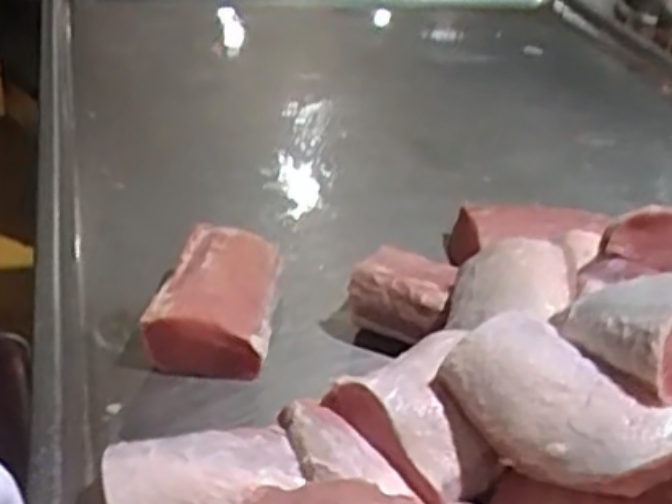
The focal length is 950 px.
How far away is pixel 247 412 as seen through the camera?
87.3cm

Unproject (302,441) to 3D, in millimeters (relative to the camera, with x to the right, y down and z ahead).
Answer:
(-26, 147, 737)

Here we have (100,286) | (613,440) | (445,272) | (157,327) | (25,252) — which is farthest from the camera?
(25,252)

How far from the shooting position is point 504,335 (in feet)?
2.441

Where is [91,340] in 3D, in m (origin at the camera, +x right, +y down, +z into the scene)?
(-0.246, 0.088, 0.950)

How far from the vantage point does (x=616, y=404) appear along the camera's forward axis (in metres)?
0.694

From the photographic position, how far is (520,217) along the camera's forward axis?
1233mm

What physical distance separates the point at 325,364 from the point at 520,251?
22.4 centimetres

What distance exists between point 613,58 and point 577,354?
154.0cm

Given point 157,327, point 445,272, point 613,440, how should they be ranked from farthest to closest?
1. point 445,272
2. point 157,327
3. point 613,440

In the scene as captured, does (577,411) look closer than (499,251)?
Yes

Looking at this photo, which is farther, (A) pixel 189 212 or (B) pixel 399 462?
(A) pixel 189 212

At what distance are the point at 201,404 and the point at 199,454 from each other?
0.568ft

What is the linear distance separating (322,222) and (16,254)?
189.3 centimetres

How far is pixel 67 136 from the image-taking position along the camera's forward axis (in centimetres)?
131.2

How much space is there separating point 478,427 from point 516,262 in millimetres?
249

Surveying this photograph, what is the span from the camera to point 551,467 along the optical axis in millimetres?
679

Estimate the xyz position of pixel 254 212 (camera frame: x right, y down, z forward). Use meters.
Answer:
(-0.106, -0.052, 1.237)

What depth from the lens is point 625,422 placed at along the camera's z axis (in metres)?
0.674

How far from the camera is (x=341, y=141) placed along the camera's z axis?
150.2 centimetres

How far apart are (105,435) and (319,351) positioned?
0.745ft

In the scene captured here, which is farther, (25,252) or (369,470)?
(25,252)

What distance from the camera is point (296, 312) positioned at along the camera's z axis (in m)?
1.015
